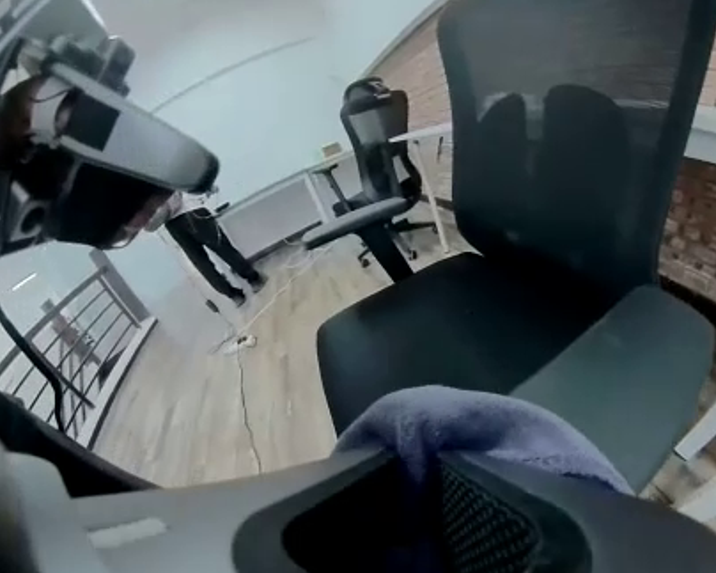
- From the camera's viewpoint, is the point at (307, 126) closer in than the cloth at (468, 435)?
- no
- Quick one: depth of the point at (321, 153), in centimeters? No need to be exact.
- 296 centimeters
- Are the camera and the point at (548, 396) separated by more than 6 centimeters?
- yes
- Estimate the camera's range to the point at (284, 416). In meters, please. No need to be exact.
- 1.09 meters
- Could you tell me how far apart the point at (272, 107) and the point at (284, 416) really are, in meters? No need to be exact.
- 3.08 meters
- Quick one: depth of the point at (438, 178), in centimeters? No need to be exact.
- 224 centimeters
